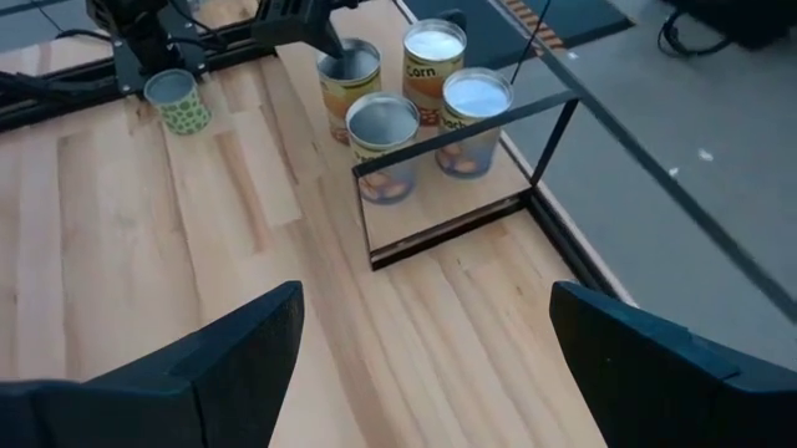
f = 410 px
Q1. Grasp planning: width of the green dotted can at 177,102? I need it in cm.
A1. 5

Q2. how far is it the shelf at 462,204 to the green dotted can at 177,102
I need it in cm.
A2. 38

